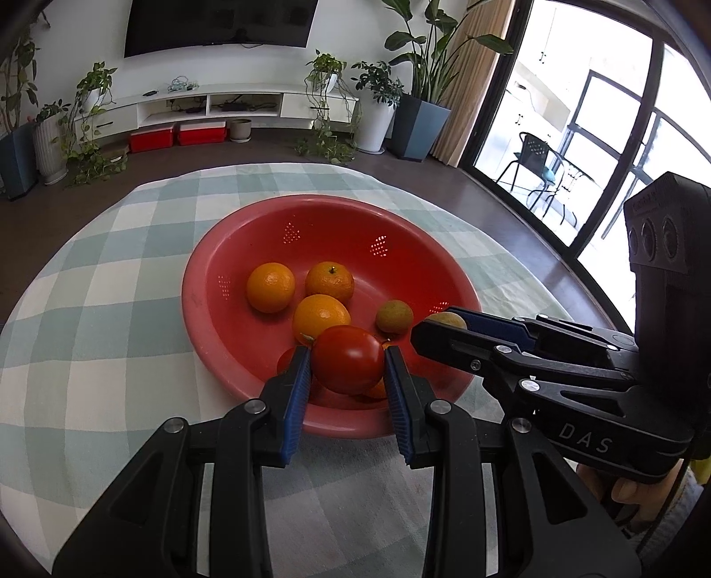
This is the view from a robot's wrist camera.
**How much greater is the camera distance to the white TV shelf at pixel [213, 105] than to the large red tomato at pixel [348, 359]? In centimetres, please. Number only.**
135.2

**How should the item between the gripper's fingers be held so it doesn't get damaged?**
Grip it gently and evenly from both sides, since squeezing too hard could bruise or split its skin.

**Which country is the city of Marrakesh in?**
Morocco

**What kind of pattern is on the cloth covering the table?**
It has a checked pattern of pale green and white squares.

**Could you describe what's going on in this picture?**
A black gripper is holding a shiny red tomato over a red bowl with orange and brownish fruit in it. The bowl sits on a cloth-covered table in a living room. Behind it are a wall-mounted TV, a low white shelf, potted plants and large glass doors.

